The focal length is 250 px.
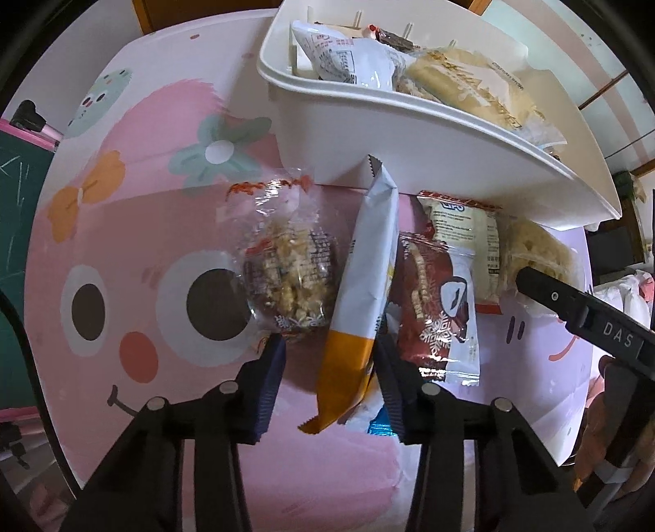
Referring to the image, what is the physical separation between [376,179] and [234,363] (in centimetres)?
12.4

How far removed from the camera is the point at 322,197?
0.152m

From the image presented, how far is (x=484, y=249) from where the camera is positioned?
14.4 centimetres

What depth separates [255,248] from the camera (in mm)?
121

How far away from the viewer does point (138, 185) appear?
5.42 inches

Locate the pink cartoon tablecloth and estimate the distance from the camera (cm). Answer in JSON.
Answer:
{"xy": [123, 254], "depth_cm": 13.1}

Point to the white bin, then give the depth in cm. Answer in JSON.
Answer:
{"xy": [409, 135], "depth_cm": 9.0}

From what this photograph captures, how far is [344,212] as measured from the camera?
0.152m

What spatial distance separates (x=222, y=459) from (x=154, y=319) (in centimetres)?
11.7

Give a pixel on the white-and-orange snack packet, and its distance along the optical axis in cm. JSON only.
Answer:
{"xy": [360, 295], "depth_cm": 10.1}

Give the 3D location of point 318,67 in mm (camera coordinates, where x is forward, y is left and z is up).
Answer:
(105, 4, 119)

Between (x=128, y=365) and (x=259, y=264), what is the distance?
119 millimetres

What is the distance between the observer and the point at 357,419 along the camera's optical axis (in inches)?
5.01

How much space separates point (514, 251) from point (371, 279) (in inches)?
4.96

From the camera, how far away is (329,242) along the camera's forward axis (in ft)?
0.407

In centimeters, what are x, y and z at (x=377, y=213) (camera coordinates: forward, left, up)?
(10.6, -2.3, 2.8)

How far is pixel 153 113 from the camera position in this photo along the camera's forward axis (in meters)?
0.146

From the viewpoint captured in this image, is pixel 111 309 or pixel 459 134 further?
pixel 111 309

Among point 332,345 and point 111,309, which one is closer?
point 332,345

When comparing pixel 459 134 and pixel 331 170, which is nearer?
pixel 459 134
